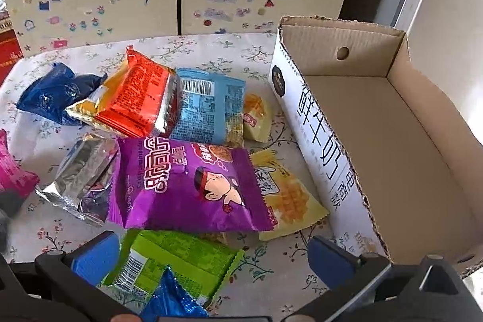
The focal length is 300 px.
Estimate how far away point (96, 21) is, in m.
0.375
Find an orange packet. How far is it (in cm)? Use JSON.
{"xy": [139, 99], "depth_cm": 23.7}
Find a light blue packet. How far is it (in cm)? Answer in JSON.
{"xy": [211, 107], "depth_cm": 26.1}
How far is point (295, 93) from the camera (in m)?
0.272
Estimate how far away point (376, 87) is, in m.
0.348
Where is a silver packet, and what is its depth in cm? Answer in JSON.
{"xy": [84, 178], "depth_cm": 22.0}
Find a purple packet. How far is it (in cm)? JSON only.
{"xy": [183, 186], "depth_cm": 18.9}
